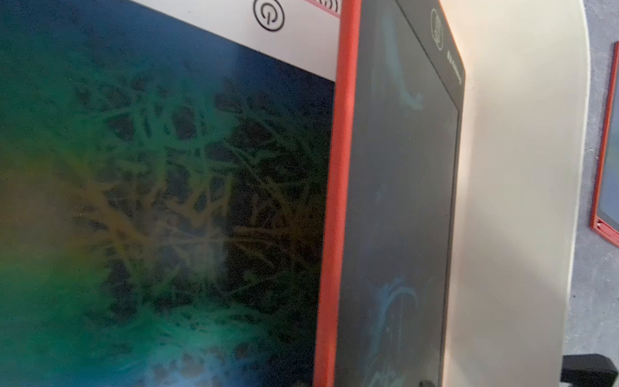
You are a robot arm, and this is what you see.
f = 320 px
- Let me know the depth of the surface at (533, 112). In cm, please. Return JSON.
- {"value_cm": 16.4}
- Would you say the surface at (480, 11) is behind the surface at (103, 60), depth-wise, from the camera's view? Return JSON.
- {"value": true}
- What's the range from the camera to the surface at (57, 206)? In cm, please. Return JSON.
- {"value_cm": 10.2}
